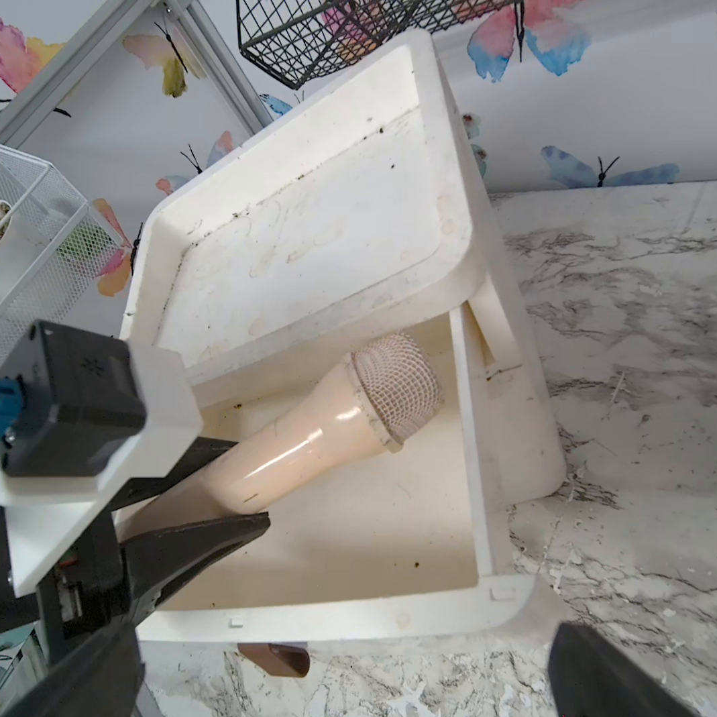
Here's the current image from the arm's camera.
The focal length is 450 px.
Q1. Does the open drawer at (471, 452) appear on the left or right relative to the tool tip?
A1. Right.

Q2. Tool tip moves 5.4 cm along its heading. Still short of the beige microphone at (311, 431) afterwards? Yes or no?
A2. Yes.

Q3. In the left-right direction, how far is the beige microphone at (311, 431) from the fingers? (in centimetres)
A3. Left: 1.0 cm.

